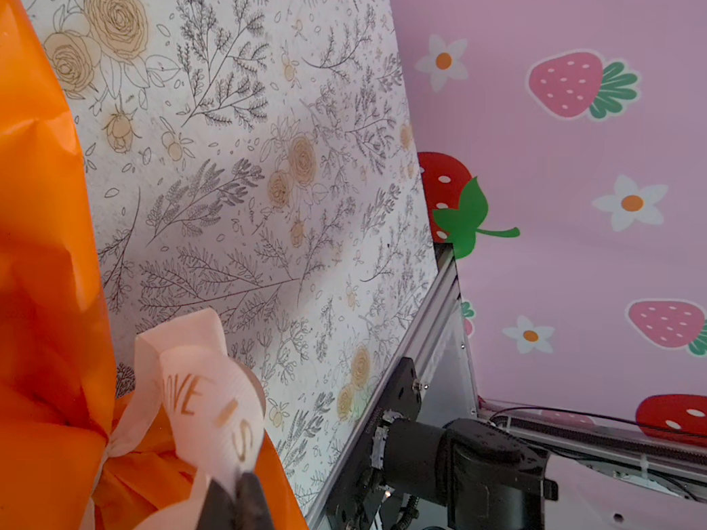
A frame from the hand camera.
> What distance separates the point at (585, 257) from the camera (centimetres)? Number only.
65.6
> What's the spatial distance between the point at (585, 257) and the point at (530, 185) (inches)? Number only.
4.2
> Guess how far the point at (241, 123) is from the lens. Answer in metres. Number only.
0.300
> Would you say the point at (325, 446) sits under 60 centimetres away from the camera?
Yes.
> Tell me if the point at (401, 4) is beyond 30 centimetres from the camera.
Yes.
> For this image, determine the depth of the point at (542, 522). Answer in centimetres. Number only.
38.8
